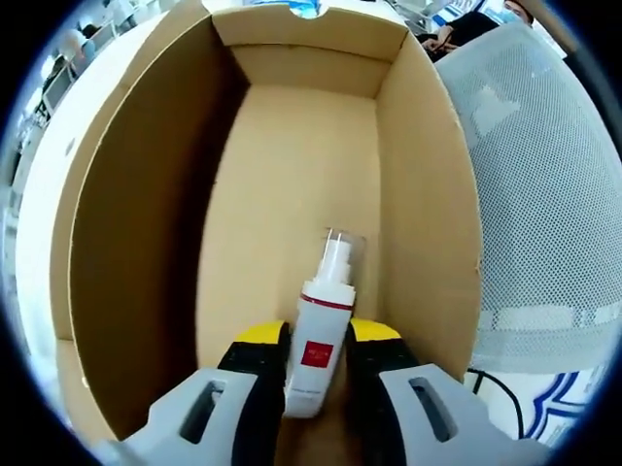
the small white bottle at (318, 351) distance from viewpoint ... 93 mm
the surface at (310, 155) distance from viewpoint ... 144 mm
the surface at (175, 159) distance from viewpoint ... 102 mm
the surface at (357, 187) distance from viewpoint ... 144 mm
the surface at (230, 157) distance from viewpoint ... 137 mm
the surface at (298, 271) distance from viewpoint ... 128 mm
